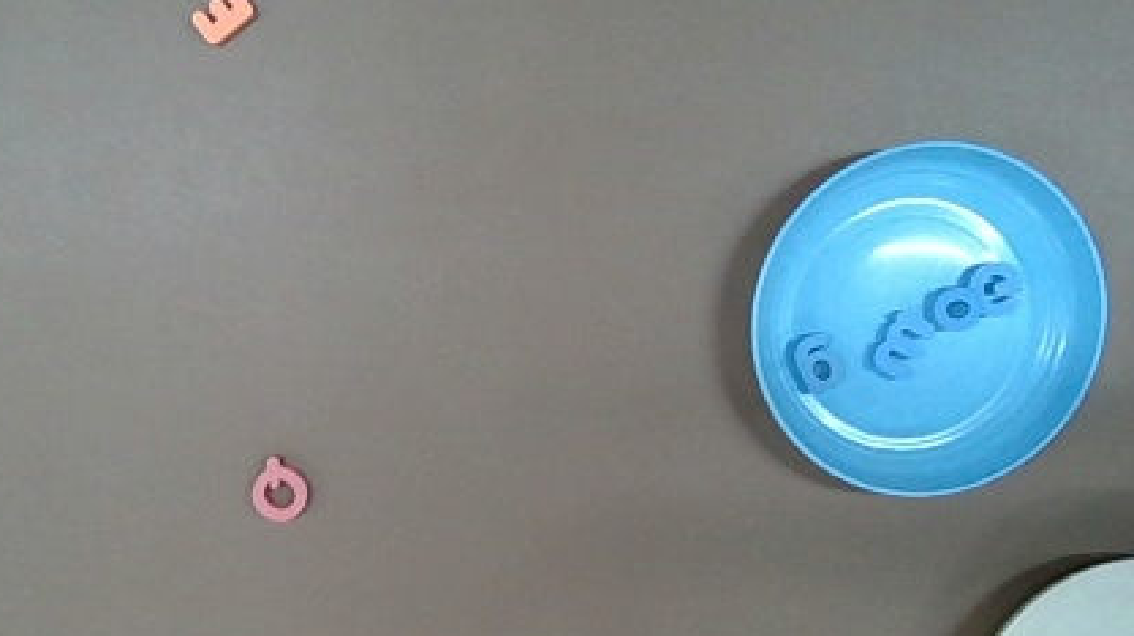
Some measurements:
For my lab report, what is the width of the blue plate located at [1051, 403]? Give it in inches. 7.8 in
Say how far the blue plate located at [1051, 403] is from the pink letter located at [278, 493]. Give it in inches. 17.5 in
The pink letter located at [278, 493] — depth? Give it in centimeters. 62.2 cm
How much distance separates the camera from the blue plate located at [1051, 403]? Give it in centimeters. 59.2 cm
